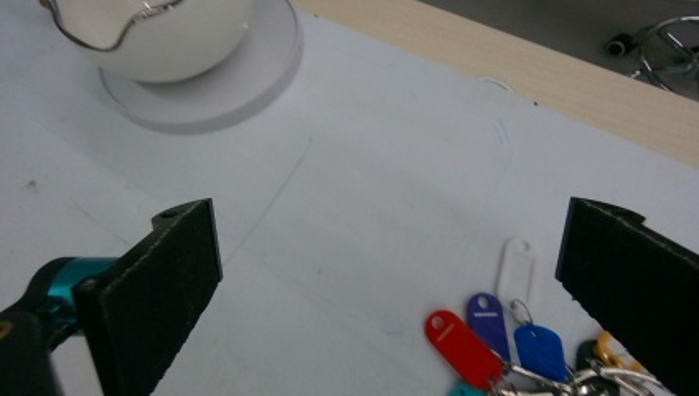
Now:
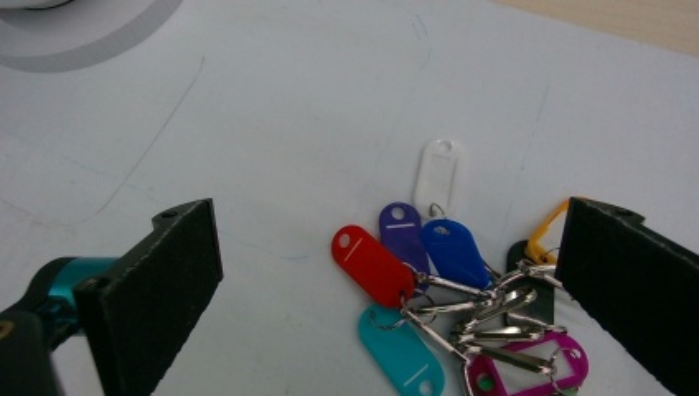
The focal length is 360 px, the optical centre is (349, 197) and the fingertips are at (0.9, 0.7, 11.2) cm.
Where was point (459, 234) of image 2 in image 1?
[548, 339]
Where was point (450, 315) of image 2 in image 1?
out of view
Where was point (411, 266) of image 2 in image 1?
[497, 354]
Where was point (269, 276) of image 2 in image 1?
[369, 346]
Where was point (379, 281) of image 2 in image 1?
[470, 364]
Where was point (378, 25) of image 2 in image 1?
[465, 125]
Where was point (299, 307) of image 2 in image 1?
[396, 378]
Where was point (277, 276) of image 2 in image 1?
[377, 347]
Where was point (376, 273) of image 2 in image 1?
[467, 357]
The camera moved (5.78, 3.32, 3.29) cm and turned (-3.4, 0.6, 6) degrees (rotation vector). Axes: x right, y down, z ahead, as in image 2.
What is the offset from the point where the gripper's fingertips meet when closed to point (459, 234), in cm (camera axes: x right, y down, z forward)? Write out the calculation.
Same point in image 1: (548, 339)
Lens distortion: small
With the camera's turn undone = (548, 339) rotated by (3.4, -0.6, -6) degrees = (552, 294)
Parallax in x = 552 - 459 = 93 px
Pixels from centre = 552 - 349 = 203 px
Depth = (focal length × move right - pixels from centre × move ahead) / parallax = (360 × 5.78 - 203 × 3.29) / 93 = (2080.8 - 667.87) / 93 = 1412.93 / 93 = 15.2 cm
Right of the camera = (x - centre x) × depth / focal length = (459 - 349) × 15.2 / 360 = 4.6 cm
Down from the camera = (y - centre y) × depth / focal length = (234 - 197) × 15.2 / 360 = 1.6 cm
Offset = (right, down, depth) - fingertips = (4.6, 1.6, 15.2) - (0.9, 0.7, 11.2) = (3.7, 0.9, 4.0) cm
Would closing now pinch that exact spot? no
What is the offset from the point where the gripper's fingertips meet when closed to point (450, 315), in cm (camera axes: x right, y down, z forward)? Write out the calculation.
Same point in image 1: out of view, so can't triangulate
Depth ≈ 16.6 cm
Right of the camera = (x - centre x) × depth / focal length = (450 - 349) × 16.6 / 360 = 4.7 cm
Down from the camera = (y - centre y) × depth / focal length = (315 - 197) × 16.6 / 360 = 5.4 cm
Offset = (right, down, depth) - fingertips = (4.7, 5.4, 16.6) - (0.9, 0.7, 11.2) = (3.8, 4.7, 5.4) cm
Would closing now pinch that exact spot? no
